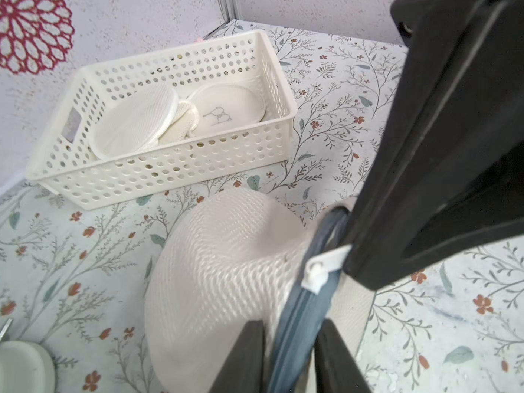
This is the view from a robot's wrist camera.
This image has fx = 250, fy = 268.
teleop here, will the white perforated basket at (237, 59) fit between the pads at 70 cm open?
Yes
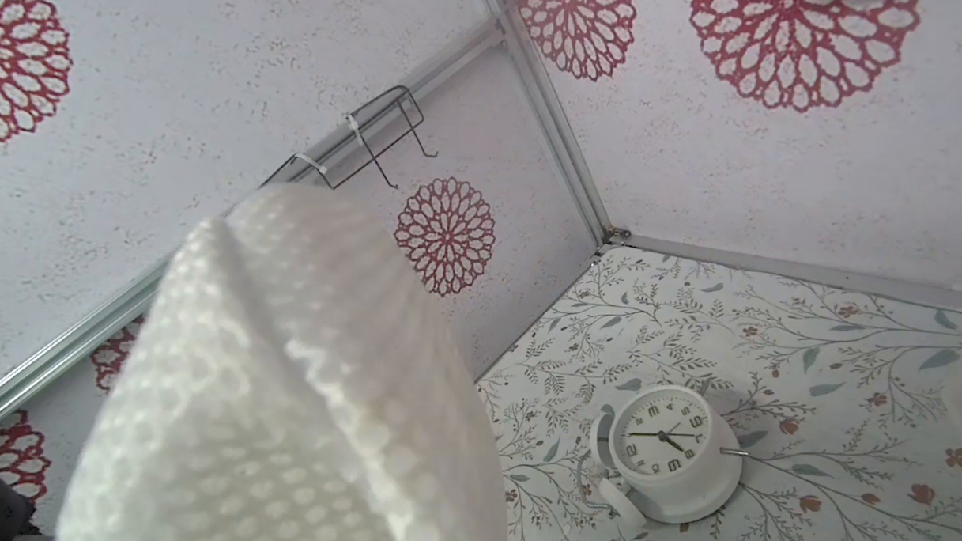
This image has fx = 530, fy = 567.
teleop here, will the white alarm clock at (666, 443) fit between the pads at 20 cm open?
Yes
